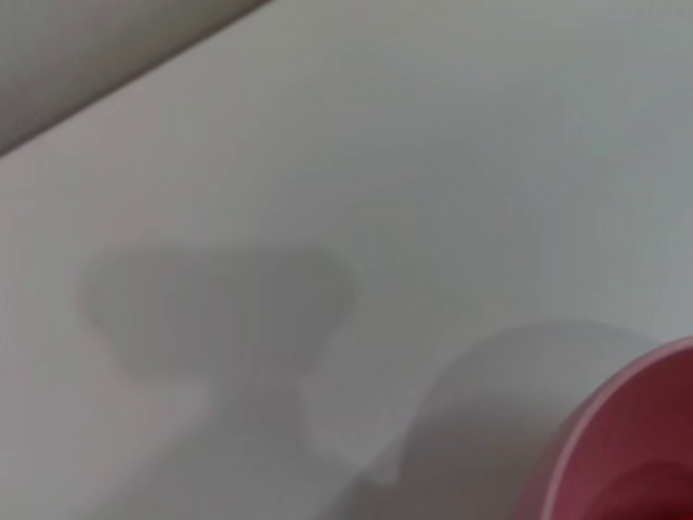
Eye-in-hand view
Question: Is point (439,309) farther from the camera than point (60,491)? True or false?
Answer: True

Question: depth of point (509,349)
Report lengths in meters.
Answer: Roughly 0.259 meters

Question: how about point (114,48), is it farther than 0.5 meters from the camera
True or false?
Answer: False

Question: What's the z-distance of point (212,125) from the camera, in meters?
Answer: Roughly 0.300 meters

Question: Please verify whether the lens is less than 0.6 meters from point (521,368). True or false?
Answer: True

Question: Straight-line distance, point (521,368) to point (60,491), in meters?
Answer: Roughly 0.173 meters

